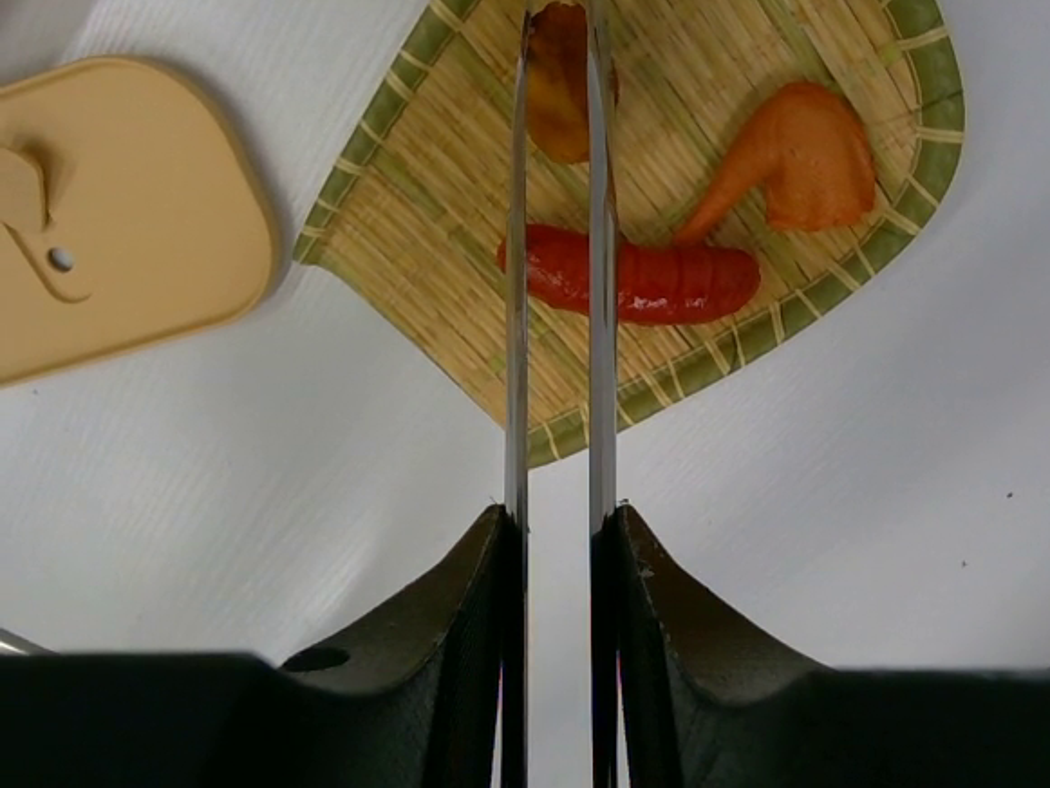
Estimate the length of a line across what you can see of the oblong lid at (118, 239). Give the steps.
True size ≈ 10.5 cm
Endpoints: (66, 65), (150, 342)
Size in pixels = √((150 - 66)² + (342 - 65)²) = 289 px
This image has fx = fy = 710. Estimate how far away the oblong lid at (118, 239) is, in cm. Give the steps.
Depth = focal length × true size / size in pixels = 710 × 10.5 / 289 = 25.8 cm
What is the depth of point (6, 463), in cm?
33.4
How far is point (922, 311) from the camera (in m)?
0.292
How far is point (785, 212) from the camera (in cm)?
25.2
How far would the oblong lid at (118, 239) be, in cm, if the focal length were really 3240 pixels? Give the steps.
Depth = focal length × true size / size in pixels = 3240 × 10.5 / 289 = 117.7 cm
